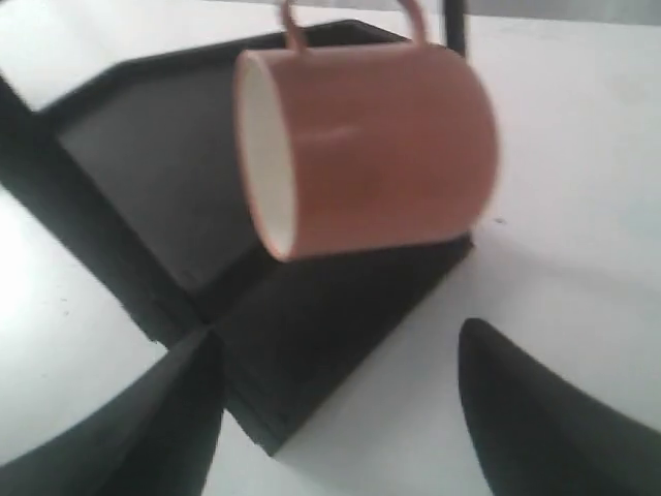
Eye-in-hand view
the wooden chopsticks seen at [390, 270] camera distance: Not in view
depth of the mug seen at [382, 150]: 7in
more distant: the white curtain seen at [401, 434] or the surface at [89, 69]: Not found
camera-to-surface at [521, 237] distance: 17in
